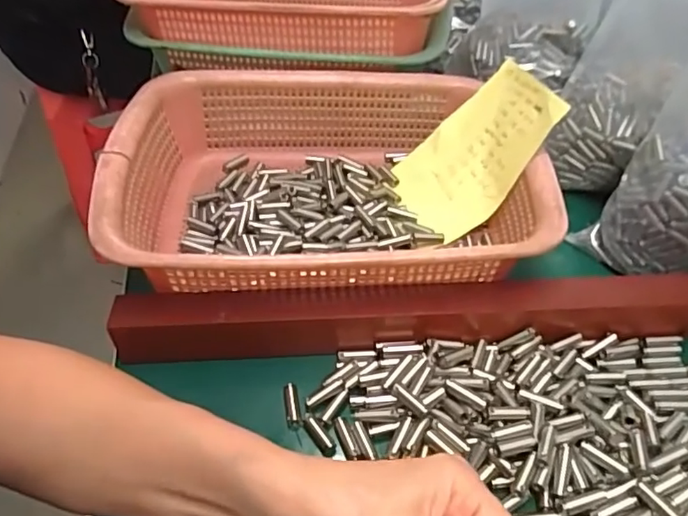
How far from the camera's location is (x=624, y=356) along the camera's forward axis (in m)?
0.353

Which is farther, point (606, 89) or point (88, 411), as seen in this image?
point (606, 89)

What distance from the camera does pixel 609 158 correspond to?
0.445 m

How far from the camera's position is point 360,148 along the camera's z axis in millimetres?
507

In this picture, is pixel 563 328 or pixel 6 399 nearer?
pixel 6 399

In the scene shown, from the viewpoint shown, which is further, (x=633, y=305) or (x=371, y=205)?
(x=371, y=205)

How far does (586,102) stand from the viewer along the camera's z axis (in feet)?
1.483

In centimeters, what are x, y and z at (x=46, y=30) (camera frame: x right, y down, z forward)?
(-54.9, -42.0, 104.4)

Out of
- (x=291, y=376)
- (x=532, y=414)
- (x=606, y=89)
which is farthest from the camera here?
(x=606, y=89)

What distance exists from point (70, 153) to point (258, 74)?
967 mm

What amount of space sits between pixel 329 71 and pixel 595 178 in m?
0.243

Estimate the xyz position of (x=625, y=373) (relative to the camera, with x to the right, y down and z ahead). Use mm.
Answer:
(177, 72, 346)

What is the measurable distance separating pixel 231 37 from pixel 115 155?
18.0cm

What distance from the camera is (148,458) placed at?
0.256 m

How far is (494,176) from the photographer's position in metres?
0.427

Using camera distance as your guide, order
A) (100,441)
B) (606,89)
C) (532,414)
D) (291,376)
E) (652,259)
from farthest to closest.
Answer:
(606,89) → (652,259) → (291,376) → (532,414) → (100,441)

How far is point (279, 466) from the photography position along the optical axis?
23.5 centimetres

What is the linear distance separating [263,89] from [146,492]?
32.3cm

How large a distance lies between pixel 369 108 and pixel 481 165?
0.372 ft

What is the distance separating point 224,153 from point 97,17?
74.7 cm

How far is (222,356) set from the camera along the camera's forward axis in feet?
1.177

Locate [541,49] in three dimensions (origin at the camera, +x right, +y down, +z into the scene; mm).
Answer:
(176, -185, 492)

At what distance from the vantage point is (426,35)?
1.592ft
